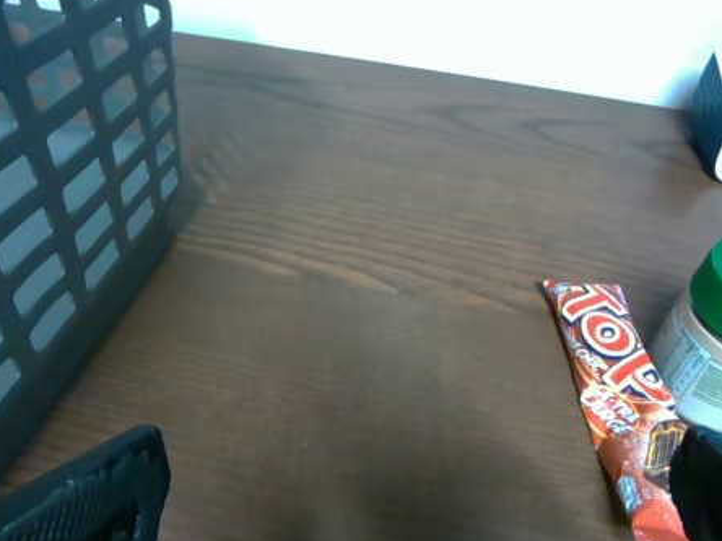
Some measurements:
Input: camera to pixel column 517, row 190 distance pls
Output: 41.1 centimetres.
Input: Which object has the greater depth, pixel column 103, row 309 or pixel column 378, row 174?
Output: Pixel column 378, row 174.
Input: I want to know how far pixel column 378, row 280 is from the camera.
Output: 33.0 centimetres.
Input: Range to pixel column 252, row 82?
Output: 52.3 centimetres.
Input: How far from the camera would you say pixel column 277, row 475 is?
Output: 23.7 centimetres.
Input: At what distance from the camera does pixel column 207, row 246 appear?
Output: 34.5 centimetres.
